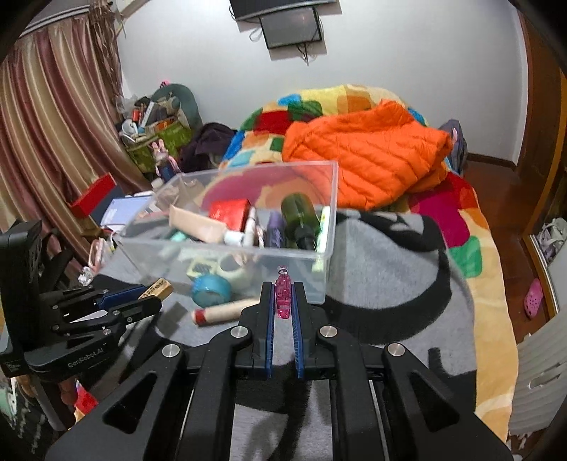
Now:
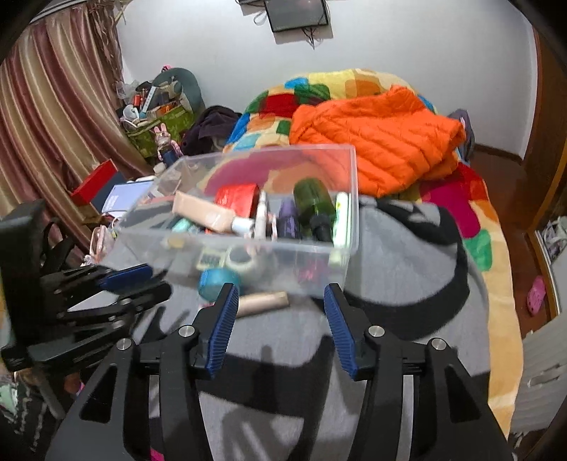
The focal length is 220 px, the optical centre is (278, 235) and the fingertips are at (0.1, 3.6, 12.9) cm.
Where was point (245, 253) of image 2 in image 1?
[234, 262]
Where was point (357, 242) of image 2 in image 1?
[331, 248]
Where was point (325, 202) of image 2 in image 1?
[309, 215]
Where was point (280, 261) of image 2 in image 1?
[267, 269]
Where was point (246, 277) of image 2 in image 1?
[235, 283]
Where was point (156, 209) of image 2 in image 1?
[154, 223]
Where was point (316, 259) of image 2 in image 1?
[300, 267]
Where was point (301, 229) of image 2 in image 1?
[286, 240]
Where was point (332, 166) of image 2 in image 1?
[321, 181]
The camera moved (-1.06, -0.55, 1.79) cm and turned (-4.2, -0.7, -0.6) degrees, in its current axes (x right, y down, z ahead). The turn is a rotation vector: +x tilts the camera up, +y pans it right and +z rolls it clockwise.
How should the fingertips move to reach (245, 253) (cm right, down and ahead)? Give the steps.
In image 1: (234, 262)
Lens distortion: too large to triangulate
Depth by eye ≈ 16.2 cm
Right of the camera = (x - centre x) · depth / focal length = (245 - 278) · 16.2 / 220 = -2.4 cm
Down from the camera = (y - centre y) · depth / focal length = (253 - 235) · 16.2 / 220 = 1.3 cm
From the fingertips = (right, down, depth) - fingertips = (-2.4, 1.3, 16.2) - (0.1, 3.6, 12.9) = (-2.5, -2.3, 3.3) cm
Between the fingers? no
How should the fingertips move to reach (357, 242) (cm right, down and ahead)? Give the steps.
In image 1: (331, 248)
Lens distortion: too large to triangulate
Depth by eye ≈ 13.5 cm
Right of the camera ≈ 5.0 cm
Down from the camera ≈ 0.4 cm
From the fingertips = (right, down, depth) - fingertips = (5.0, 0.4, 13.5) - (0.1, 3.6, 12.9) = (4.9, -3.2, 0.6) cm
Between the fingers? no
